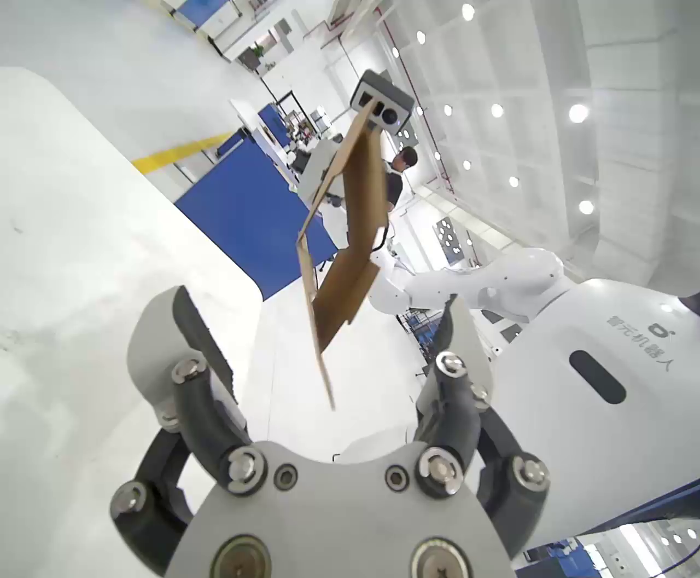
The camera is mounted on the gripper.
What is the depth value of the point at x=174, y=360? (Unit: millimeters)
Roughly 76mm
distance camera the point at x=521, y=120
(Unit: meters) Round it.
Roughly 4.87m
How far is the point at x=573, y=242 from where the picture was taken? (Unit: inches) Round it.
Roughly 218in
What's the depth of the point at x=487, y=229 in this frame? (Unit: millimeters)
Roughly 6770mm
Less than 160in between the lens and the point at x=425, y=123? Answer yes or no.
No
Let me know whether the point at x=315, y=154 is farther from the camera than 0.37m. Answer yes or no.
No
